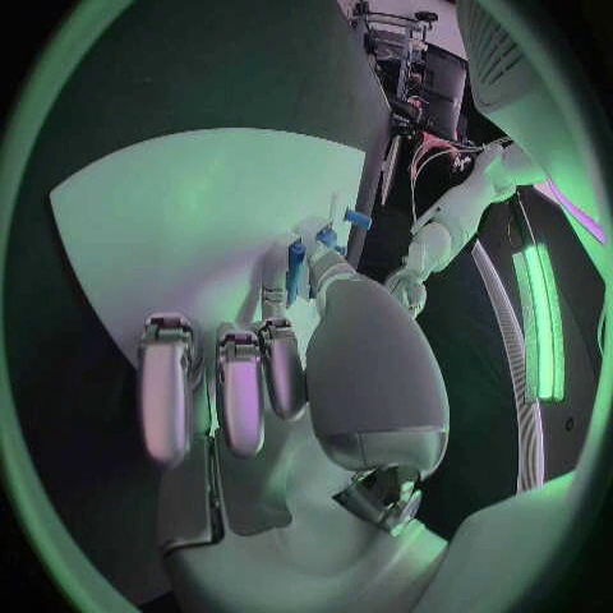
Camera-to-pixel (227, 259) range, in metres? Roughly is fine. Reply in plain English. Estimated at 0.09m.
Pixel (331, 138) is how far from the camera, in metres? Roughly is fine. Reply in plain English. Estimated at 0.15m.
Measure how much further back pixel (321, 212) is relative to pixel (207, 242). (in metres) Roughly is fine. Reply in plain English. Pixel (321, 212) is farther by 0.10m.
